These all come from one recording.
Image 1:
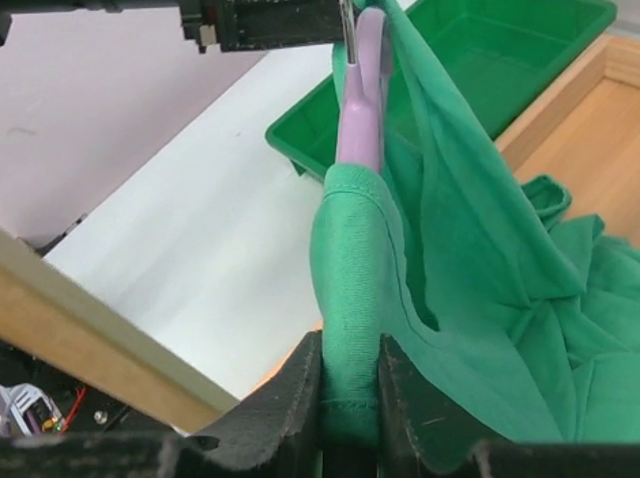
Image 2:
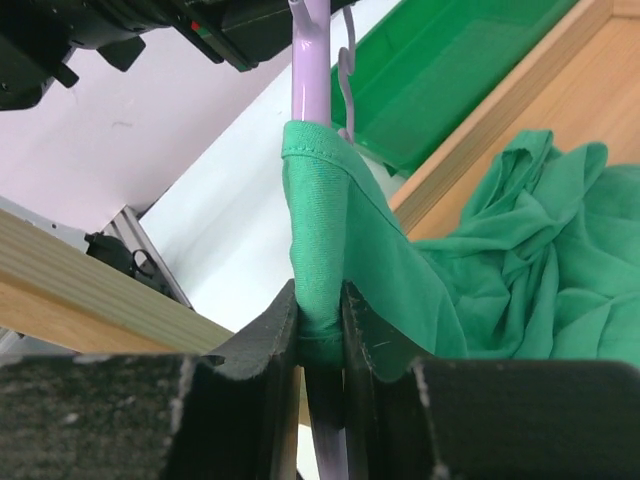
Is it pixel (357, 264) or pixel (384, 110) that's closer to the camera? pixel (357, 264)
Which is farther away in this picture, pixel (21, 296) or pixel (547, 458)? pixel (21, 296)
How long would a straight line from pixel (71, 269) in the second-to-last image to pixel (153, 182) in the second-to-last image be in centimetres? ~16.9 centimeters
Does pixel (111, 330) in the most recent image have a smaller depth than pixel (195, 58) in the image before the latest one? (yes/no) yes
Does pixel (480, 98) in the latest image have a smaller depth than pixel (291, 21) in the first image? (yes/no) no
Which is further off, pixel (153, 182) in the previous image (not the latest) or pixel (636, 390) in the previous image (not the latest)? pixel (153, 182) in the previous image (not the latest)
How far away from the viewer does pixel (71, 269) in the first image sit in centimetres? ~76.3 centimeters
